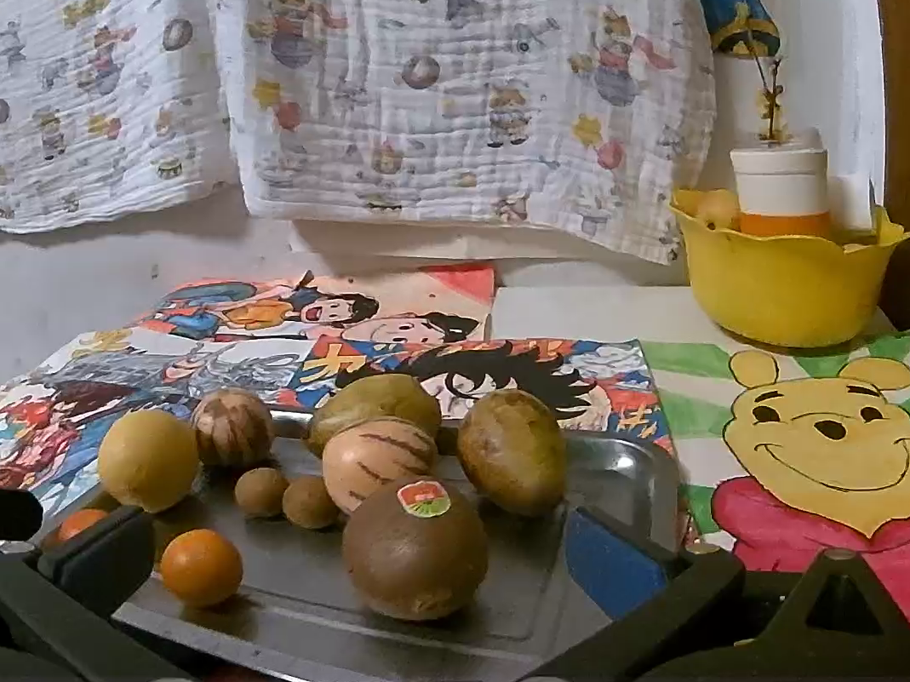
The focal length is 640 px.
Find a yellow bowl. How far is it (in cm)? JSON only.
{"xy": [783, 283], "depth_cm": 37.8}
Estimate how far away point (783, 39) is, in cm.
45.2
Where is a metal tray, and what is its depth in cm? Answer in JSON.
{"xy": [634, 453], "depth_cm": 31.9}
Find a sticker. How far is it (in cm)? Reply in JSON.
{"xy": [424, 499], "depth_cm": 23.9}
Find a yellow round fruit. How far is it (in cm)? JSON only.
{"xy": [149, 459], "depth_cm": 32.0}
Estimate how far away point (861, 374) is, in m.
0.360
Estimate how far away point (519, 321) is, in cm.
55.0
